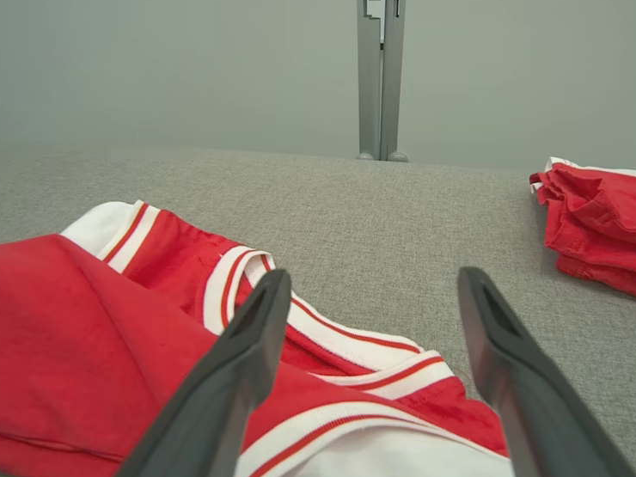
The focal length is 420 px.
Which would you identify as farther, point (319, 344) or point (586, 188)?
point (586, 188)

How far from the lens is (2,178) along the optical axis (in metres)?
0.450

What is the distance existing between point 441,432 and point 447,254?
15.9 centimetres

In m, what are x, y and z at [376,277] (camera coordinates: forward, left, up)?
(0.277, -0.039, -0.026)

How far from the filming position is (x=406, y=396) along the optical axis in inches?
7.62

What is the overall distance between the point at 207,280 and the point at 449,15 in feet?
1.875

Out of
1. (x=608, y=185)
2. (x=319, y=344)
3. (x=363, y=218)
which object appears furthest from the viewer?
(x=363, y=218)

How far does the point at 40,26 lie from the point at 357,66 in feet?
1.918

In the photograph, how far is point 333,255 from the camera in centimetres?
29.9

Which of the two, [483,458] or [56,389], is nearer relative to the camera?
[483,458]

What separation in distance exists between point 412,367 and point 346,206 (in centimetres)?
18.2

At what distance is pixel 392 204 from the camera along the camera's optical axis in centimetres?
35.7

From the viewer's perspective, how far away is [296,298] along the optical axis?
255 millimetres

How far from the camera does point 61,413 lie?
0.644 ft

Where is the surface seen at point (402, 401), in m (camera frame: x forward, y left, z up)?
(0.193, -0.039, -0.076)

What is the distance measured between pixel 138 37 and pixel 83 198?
0.498 m

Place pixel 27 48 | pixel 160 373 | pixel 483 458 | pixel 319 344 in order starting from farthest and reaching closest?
1. pixel 27 48
2. pixel 319 344
3. pixel 160 373
4. pixel 483 458

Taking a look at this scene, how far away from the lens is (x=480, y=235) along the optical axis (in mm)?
312

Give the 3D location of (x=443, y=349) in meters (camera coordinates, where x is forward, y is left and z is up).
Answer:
(0.227, -0.069, -0.061)

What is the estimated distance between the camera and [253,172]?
0.431 metres

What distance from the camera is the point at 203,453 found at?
63mm

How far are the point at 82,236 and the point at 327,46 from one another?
54.5 cm

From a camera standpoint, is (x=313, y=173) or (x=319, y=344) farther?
(x=313, y=173)
